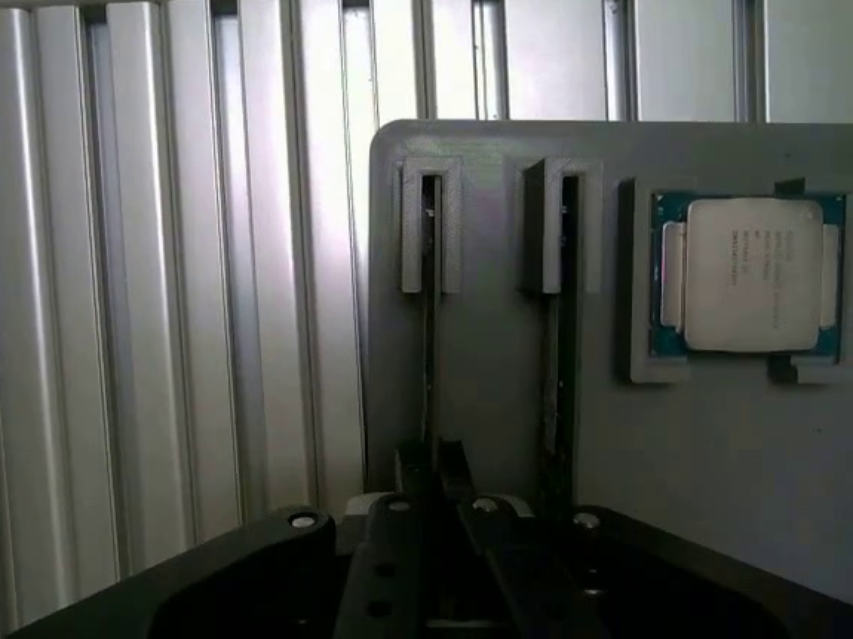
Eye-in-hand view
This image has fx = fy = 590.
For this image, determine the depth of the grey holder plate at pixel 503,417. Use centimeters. 17.6 cm.
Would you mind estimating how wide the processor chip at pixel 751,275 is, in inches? 1.5 in.
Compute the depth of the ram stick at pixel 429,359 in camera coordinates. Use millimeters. 173 mm.
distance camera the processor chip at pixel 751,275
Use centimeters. 16.0 cm.
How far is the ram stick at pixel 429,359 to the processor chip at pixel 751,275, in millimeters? 93 mm.
